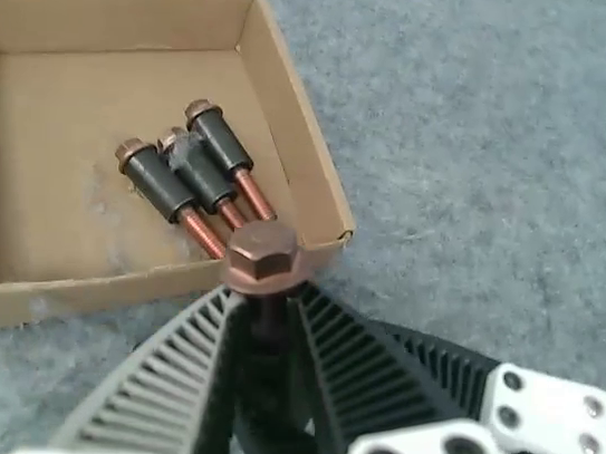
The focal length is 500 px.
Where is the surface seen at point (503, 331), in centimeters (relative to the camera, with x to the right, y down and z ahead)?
(9.7, 5.1, 24.1)

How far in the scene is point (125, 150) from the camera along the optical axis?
9.13 inches

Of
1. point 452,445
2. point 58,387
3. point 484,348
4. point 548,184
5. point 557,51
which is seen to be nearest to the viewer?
point 452,445

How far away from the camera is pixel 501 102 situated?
0.327m

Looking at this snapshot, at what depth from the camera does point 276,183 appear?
25.6cm

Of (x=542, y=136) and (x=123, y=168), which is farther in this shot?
(x=542, y=136)

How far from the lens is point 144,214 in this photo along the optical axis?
0.232m

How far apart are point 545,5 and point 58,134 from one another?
1.203 ft

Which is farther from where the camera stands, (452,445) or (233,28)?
(233,28)

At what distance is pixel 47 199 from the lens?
22.5cm

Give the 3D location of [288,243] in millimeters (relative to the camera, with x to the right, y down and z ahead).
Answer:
(-3, 4, 112)

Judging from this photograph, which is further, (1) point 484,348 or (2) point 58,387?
(1) point 484,348

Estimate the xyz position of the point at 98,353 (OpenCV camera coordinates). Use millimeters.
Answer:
(-80, 49, 199)

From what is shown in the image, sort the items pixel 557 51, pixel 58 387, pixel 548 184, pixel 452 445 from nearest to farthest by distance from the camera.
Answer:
pixel 452 445 → pixel 58 387 → pixel 548 184 → pixel 557 51

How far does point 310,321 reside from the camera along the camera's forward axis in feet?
0.348

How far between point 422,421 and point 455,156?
0.776 feet

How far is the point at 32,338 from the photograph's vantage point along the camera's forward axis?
0.647ft

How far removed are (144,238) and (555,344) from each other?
20.1 cm

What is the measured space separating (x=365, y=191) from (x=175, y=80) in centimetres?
11.8

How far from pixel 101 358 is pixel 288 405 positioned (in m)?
0.103

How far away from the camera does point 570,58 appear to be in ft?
1.204

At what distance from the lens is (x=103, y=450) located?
7.4 cm

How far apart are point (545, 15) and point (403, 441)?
409 millimetres
